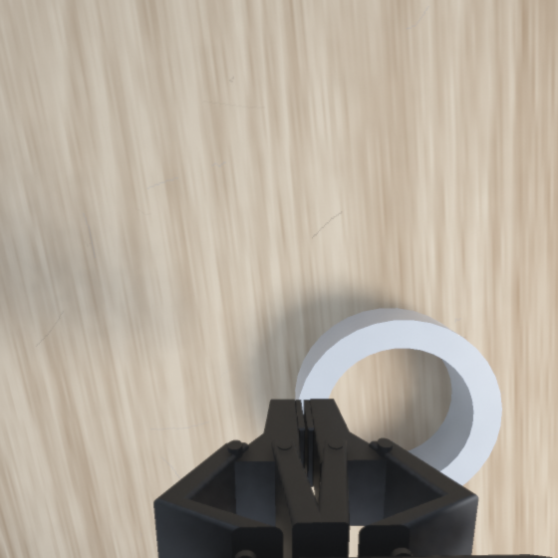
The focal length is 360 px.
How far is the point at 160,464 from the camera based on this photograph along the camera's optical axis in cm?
21.8

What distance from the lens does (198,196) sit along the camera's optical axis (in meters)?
0.191

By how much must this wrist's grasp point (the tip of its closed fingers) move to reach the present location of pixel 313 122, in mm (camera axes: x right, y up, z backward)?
(8, 138, -41)

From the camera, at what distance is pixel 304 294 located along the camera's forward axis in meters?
0.200

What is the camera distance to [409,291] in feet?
0.653

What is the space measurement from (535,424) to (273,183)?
20.5 centimetres

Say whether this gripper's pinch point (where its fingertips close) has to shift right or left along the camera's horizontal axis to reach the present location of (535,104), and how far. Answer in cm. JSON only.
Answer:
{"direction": "right", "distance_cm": 12.0}

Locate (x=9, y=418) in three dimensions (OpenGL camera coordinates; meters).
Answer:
(-0.158, -0.082, -0.213)

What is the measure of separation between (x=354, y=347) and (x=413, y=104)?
0.412 ft

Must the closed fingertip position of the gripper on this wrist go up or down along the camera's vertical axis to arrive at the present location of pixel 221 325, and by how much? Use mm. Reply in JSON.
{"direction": "up", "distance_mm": 32}

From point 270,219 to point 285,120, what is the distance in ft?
0.166

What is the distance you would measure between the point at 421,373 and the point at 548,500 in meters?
0.116

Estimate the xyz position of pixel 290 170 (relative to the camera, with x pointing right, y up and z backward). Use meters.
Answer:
(0.006, 0.056, -0.189)

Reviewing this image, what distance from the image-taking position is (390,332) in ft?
0.584

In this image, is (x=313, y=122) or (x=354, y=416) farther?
(x=354, y=416)

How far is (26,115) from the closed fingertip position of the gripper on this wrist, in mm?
202

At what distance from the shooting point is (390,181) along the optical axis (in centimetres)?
18.9

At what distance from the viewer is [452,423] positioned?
0.203m

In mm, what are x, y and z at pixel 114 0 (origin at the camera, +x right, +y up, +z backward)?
(-80, 135, -176)

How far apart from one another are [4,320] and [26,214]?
61 millimetres

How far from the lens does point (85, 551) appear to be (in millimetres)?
228

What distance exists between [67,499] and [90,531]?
2.5 centimetres

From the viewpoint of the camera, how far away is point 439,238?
0.194 m
